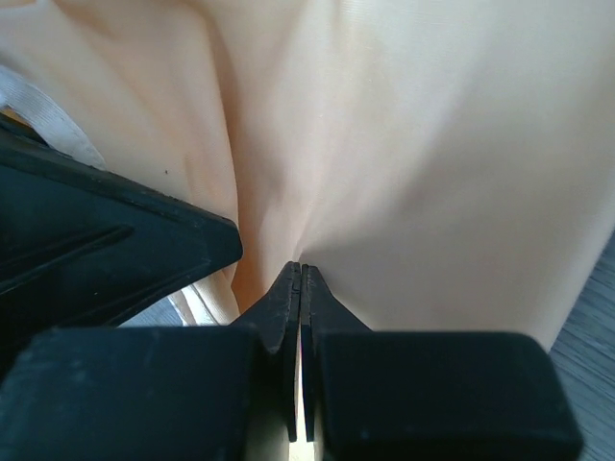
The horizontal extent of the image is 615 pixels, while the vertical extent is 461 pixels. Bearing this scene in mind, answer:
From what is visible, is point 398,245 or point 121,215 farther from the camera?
point 398,245

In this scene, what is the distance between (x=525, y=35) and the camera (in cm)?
8.9

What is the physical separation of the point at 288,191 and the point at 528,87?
0.081 metres

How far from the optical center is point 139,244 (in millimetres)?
101

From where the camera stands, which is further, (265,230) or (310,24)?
(265,230)

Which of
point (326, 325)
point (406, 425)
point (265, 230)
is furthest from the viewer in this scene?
point (265, 230)

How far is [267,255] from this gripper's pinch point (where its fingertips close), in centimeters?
1.7

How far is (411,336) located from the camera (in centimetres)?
3.4

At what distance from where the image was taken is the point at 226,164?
0.444 ft

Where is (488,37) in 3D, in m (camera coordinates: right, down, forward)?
(0.045, -0.048, 0.093)

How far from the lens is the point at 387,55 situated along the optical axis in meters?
0.107

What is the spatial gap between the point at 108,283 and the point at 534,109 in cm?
11.8

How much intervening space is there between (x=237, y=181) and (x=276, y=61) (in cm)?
4.8

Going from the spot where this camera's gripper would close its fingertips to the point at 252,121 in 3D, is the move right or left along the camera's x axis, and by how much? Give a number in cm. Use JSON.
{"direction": "left", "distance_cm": 1.9}

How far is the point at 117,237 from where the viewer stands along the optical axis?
97 millimetres

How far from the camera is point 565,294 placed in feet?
0.321

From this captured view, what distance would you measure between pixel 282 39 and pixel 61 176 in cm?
8.1

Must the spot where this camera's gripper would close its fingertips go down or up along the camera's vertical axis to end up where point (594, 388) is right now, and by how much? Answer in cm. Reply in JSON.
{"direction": "down", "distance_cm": 2.5}

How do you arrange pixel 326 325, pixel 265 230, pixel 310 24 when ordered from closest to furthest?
1. pixel 326 325
2. pixel 310 24
3. pixel 265 230

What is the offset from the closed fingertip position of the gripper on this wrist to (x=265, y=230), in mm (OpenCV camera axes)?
(-15, -18, 3)

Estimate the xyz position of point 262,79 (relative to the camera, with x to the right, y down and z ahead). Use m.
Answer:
(-0.017, -0.054, 0.135)

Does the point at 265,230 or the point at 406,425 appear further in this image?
the point at 265,230

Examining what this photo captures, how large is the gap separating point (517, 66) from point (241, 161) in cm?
9.7

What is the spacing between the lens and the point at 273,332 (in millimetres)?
80

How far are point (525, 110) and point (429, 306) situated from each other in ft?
0.208

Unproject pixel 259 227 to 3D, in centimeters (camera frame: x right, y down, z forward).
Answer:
(-2.0, -0.1, 15.3)

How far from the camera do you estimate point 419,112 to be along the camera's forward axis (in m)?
0.106
